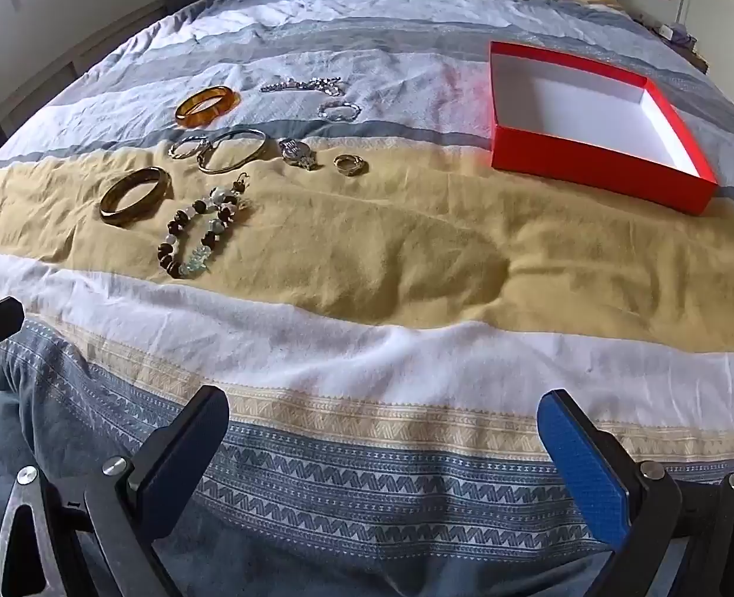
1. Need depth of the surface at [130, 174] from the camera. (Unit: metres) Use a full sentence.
In this image, the depth of the surface at [130, 174] is roughly 0.291 m.
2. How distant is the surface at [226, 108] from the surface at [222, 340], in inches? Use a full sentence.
In the real scene, the surface at [222, 340] and the surface at [226, 108] are separated by 11.3 in, point to point.
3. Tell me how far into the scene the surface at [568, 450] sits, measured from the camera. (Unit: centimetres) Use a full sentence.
The camera sees the surface at [568, 450] at a depth of 7.9 cm.
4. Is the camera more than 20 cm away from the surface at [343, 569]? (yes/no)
No.
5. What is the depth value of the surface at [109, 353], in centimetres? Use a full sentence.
Along the camera's viewing axis, the surface at [109, 353] is 18.0 cm out.
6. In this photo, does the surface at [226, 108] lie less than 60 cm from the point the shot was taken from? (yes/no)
Yes.
